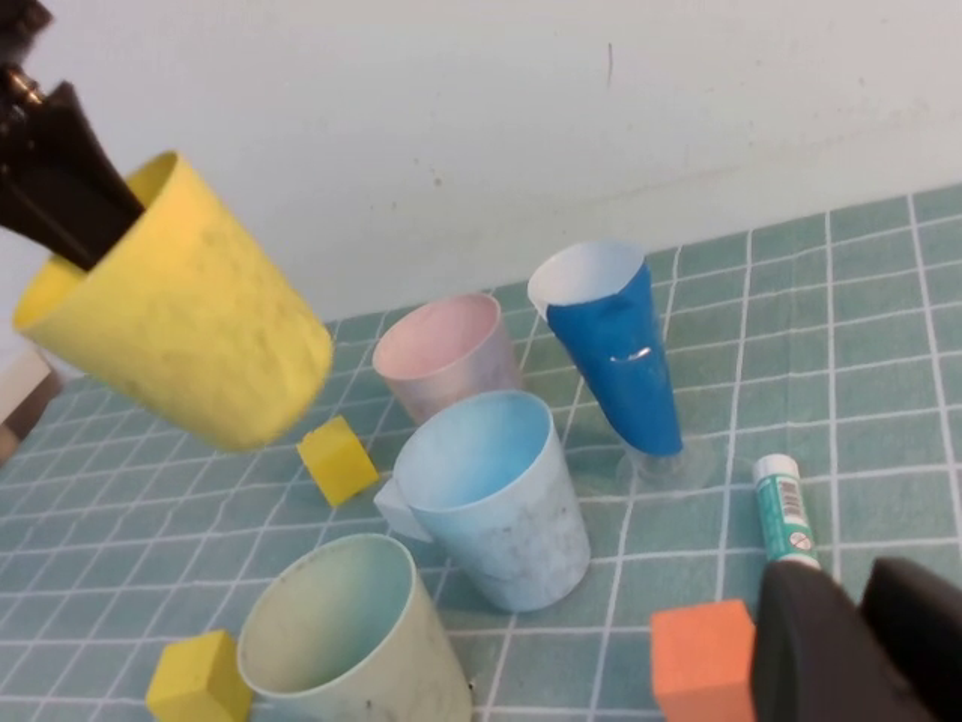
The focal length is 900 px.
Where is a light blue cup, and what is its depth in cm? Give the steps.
Pixel: (483, 480)
Opposite edges: (459, 402), (523, 611)
Size in the image = √((523 − 459)² + (611 − 402)²) = 219 px
True size ≈ 9.8 cm
Distance from the camera = focal length × true size ÷ size in the image = 900 × 9.8 ÷ 219 = 40.3 cm
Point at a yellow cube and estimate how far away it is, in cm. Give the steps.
Pixel: (335, 458)
Opposite edges: (317, 429), (357, 493)
Size in the image = √((357 − 317)² + (493 − 429)²) = 75 px
True size ≈ 4.4 cm
Distance from the camera = focal length × true size ÷ size in the image = 900 × 4.4 ÷ 75 = 52.8 cm
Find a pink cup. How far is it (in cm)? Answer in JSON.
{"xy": [415, 360], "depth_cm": 50.4}
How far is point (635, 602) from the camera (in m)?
0.389
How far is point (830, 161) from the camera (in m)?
0.540
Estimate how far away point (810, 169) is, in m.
0.546
